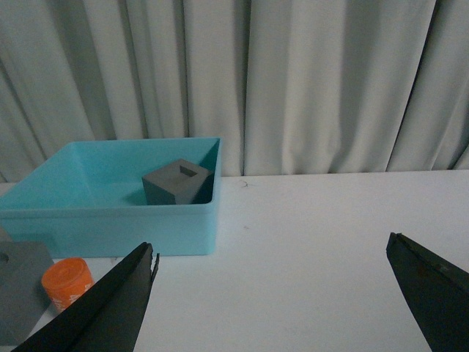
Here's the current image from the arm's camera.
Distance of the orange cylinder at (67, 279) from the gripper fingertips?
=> about 30.1 cm
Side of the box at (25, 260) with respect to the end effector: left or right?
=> left
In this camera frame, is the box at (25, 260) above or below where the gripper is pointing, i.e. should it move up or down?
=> down
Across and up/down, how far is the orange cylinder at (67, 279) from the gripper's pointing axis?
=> left by 19.1 cm, down by 18.3 cm
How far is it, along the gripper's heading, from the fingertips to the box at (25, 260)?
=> about 17.1 cm
